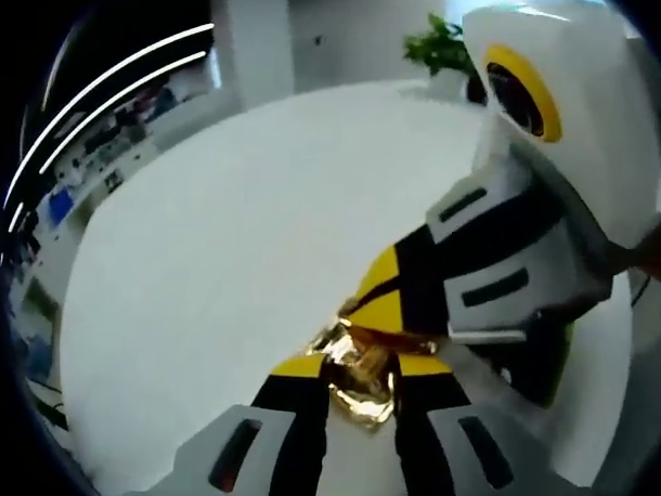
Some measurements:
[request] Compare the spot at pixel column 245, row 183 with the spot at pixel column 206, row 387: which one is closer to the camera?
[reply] The spot at pixel column 206, row 387
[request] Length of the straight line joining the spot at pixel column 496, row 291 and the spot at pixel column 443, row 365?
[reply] Around 4.0 cm
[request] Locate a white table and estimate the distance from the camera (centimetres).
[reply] column 201, row 260, 20.0 cm
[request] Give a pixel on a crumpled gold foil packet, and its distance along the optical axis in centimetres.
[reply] column 360, row 370, 11.8 cm
